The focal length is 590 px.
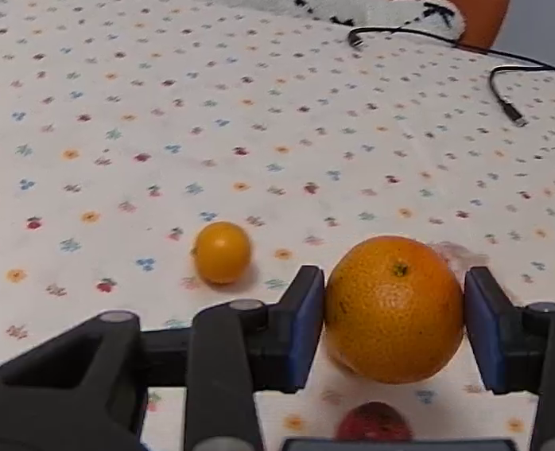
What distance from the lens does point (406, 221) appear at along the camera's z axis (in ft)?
1.006

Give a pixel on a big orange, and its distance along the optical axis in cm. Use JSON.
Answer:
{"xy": [393, 309], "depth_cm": 14.4}

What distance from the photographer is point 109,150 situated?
0.964ft

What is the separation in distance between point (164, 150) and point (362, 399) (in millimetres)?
164

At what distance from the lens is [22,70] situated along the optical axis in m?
0.330

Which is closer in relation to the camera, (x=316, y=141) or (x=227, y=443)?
(x=227, y=443)

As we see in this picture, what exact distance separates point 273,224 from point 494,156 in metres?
0.188

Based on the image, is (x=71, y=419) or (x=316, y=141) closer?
(x=71, y=419)

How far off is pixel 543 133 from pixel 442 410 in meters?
0.308

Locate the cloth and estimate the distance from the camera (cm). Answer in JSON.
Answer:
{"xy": [102, 118], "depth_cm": 31.3}

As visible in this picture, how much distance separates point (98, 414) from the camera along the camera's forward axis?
0.072 metres

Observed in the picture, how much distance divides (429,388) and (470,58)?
0.403 meters

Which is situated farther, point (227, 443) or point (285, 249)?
point (285, 249)

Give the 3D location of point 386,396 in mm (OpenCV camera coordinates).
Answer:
(39, 66, 217)

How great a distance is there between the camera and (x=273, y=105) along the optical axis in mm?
370

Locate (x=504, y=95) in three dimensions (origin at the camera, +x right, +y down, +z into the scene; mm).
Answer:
(198, -112, 483)

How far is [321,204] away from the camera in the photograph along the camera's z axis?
0.991 ft

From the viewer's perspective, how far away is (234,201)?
0.288 m

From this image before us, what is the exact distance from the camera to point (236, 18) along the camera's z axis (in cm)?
47.0
